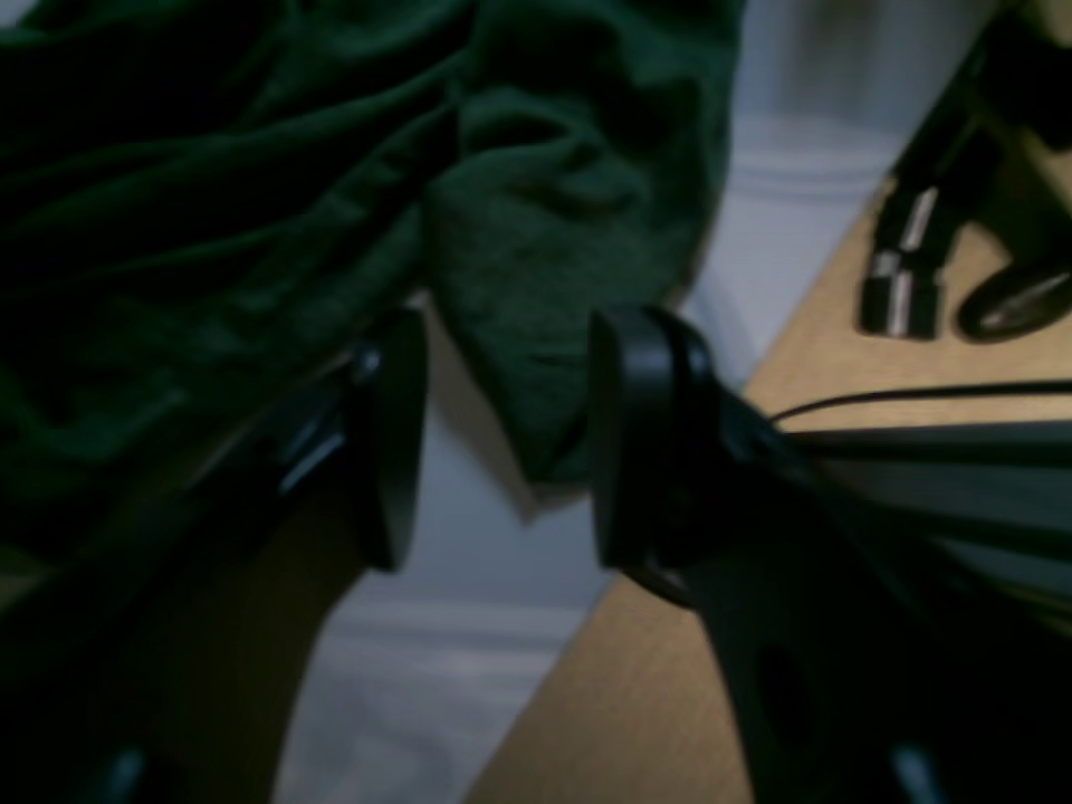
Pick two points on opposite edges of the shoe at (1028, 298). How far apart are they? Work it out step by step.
Actual size ≈ 10.8 cm
Edge pixels: (1016, 265), (1040, 329)
Size in the image = √((1040 − 1016)² + (329 − 265)²) = 68 px
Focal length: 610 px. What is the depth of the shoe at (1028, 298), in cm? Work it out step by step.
Depth = focal length × actual size ÷ size in the image = 610 × 10.8 ÷ 68 = 96.9 cm
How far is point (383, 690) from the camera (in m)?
0.214
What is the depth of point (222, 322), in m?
0.216
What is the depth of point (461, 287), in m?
0.220
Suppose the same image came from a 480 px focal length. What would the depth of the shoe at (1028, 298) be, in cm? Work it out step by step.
Depth = focal length × actual size ÷ size in the image = 480 × 10.8 ÷ 68 = 76.2 cm
